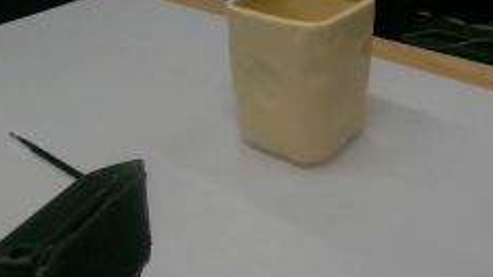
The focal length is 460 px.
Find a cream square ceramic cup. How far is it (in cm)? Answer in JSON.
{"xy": [288, 61], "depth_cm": 28.7}
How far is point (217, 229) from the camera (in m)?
0.292
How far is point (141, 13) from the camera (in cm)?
60.5
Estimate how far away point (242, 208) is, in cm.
30.7
